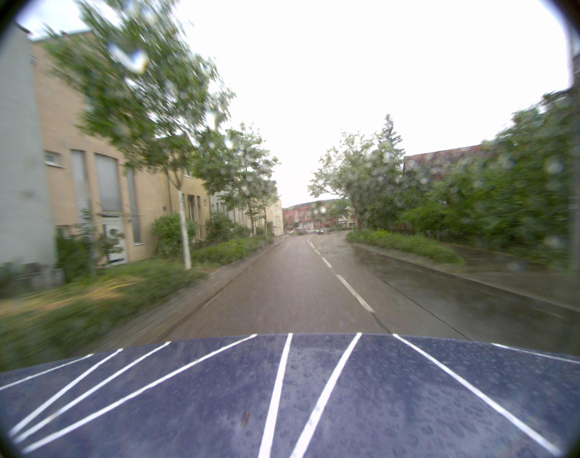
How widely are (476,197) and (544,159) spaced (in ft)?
9.40

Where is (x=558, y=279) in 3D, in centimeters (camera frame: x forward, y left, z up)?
(515, -677, -123)

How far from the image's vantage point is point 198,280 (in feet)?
17.2

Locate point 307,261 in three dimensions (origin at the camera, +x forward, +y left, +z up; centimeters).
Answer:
(1068, -85, -161)

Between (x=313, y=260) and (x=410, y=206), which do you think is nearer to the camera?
(x=313, y=260)

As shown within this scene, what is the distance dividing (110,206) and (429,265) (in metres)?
13.6

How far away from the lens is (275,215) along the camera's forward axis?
161ft

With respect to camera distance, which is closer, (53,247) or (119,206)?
(53,247)

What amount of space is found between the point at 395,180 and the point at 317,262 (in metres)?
20.9

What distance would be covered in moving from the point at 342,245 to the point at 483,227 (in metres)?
12.4

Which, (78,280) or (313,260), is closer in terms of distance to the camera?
(78,280)

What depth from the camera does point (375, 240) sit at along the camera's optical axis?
13758 mm

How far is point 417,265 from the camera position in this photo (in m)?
7.96

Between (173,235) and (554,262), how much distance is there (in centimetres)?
1406

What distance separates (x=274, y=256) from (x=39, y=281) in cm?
933

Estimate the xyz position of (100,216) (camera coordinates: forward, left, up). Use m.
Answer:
(8.80, 8.22, 0.64)

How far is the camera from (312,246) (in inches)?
805

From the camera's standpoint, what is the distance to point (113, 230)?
9.28 metres

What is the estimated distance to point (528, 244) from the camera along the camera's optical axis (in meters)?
6.48

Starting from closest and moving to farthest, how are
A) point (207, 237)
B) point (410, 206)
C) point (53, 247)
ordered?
point (53, 247)
point (207, 237)
point (410, 206)

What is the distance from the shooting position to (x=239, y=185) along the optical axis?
1686 cm

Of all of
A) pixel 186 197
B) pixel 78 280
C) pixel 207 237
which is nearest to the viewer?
pixel 78 280

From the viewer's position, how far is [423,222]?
15417 mm
